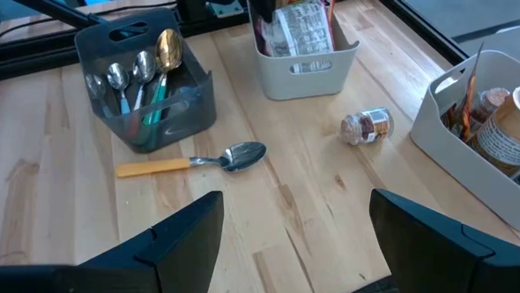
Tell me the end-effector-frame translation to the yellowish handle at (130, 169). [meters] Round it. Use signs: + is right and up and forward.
-0.19, -0.08, 0.23
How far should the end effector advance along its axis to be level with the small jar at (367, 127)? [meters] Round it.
0.25
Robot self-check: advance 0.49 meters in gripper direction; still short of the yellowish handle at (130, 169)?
no
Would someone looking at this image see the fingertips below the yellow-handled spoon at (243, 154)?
yes
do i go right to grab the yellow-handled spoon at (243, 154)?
no
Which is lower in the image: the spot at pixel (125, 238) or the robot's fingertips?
the spot at pixel (125, 238)
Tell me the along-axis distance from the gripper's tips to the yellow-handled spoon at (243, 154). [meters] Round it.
0.24
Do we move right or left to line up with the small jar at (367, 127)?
right
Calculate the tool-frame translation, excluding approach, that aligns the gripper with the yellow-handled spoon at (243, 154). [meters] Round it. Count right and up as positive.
-0.05, -0.07
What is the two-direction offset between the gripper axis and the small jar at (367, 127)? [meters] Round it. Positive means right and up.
0.10, -0.03
